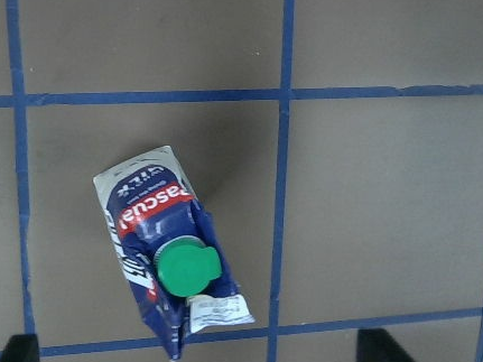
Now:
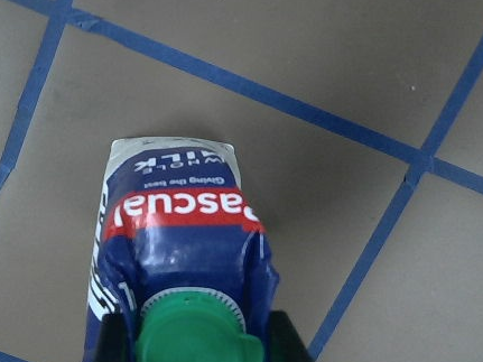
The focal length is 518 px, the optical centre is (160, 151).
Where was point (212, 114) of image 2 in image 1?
[143, 123]
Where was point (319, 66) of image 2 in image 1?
[195, 65]
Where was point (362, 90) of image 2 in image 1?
[228, 68]
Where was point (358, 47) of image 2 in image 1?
[213, 43]
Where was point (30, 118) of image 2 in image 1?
[28, 176]
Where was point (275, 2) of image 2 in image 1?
[150, 38]
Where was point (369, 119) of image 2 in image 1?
[240, 83]
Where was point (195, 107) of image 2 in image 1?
[130, 122]
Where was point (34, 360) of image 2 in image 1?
[98, 339]
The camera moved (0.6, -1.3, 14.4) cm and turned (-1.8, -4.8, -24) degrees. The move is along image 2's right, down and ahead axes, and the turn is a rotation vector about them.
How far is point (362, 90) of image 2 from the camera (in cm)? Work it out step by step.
In image 1: (228, 68)
Lens distortion: small
With the camera's turn undone = (228, 68) rotated by (1.8, 4.8, 24) degrees = (304, 95)
Parallax in x = 304 - 362 = -58 px
Pixels from centre = 304 - 160 = 144 px
Depth = (focal length × move right - pixels from centre × move ahead) / parallax = (518 × 0.6 - 144 × 14.4) / (-58) = (310.8 - 2073.6) / (-58) = -1762.8 / (-58) = 30.4 cm
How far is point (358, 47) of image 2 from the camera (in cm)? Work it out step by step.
In image 1: (213, 43)
Lens distortion: small
With the camera's turn undone = (213, 43) rotated by (1.8, 4.8, 24) degrees = (300, 65)
Parallax in x = 300 - 358 = -58 px
Pixels from centre = 300 - 160 = 140 px
Depth = (focal length × move right - pixels from centre × move ahead) / parallax = (518 × 0.6 - 140 × 14.4) / (-58) = (310.8 - 2016) / (-58) = -1705.2 / (-58) = 29.4 cm
